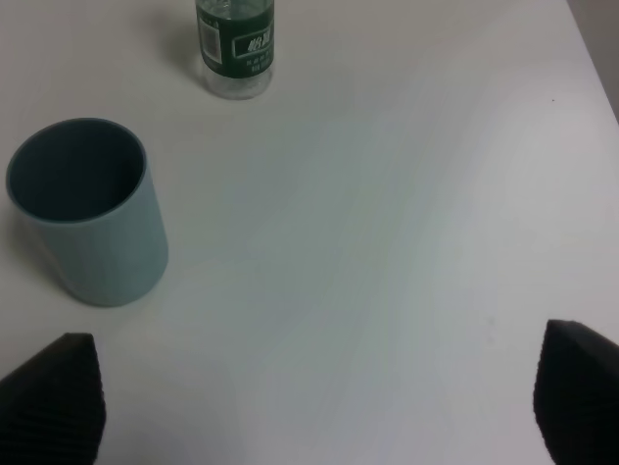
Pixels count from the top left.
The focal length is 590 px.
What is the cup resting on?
A white table
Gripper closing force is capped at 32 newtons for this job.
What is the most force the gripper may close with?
The gripper may close with at most 32 newtons.
What's the camera's distance to pixel <132, 368>?
331 mm
distance camera the bottle near <236, 46>
411 mm
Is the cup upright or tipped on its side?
Upright
Range to pixel <536, 25>?
528 mm
For this photo, is pixel <452, 18> or pixel <199, 17> closer to the camera?
pixel <199, 17>
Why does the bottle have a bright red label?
It doesn't; the label is green.
